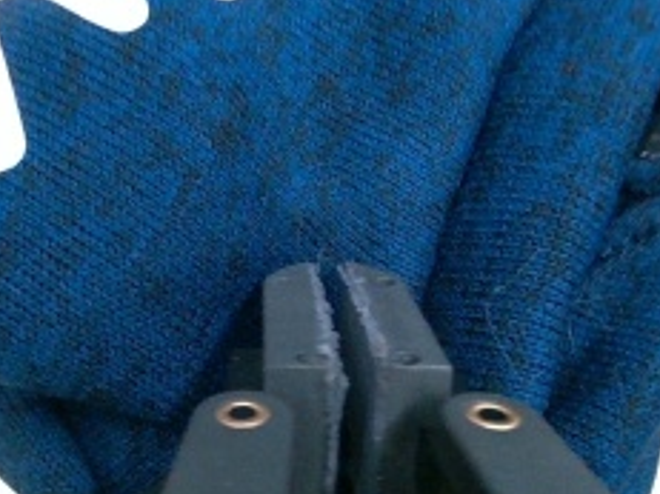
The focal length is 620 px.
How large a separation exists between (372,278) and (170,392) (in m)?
0.036

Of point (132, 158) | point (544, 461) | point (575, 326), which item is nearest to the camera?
point (544, 461)

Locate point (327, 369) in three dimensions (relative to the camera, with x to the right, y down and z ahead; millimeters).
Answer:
(0, 15, 77)

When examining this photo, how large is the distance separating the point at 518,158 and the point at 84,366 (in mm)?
81

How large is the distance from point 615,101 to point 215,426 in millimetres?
93

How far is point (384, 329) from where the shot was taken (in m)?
0.083

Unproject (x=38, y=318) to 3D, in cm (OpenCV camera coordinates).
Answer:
(-4.0, 1.0, 8.2)

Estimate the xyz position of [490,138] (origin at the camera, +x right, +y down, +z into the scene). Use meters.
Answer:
(0.029, -0.020, 0.119)

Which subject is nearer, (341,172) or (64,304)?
(64,304)

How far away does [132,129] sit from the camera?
0.089 metres

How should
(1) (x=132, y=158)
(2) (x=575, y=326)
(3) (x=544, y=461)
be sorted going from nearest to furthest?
(3) (x=544, y=461)
(1) (x=132, y=158)
(2) (x=575, y=326)

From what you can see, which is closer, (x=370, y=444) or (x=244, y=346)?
(x=370, y=444)

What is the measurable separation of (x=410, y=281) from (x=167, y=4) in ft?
0.197

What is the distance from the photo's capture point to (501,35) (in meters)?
0.118

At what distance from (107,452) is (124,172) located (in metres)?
0.044

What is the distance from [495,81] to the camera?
12.3 cm

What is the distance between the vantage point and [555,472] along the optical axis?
0.062m

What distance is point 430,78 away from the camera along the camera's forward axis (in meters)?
0.111

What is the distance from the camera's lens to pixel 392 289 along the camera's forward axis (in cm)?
9.4

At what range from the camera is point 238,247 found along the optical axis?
96mm

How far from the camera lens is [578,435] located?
0.343 ft
